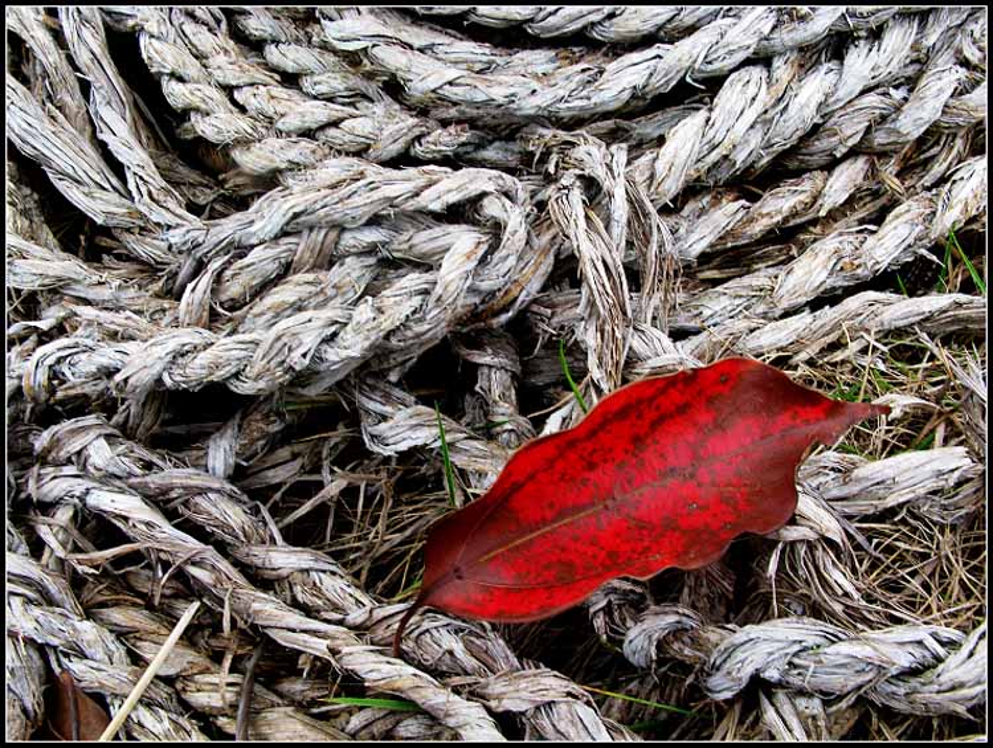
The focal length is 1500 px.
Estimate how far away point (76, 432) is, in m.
0.33
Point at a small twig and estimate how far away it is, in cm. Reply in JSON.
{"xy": [150, 673], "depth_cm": 30.1}
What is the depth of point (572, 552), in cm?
29.6
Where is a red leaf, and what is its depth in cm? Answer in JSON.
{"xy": [633, 490], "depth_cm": 29.8}
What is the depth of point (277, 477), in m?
0.34
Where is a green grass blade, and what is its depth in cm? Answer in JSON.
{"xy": [640, 701], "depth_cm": 30.7}
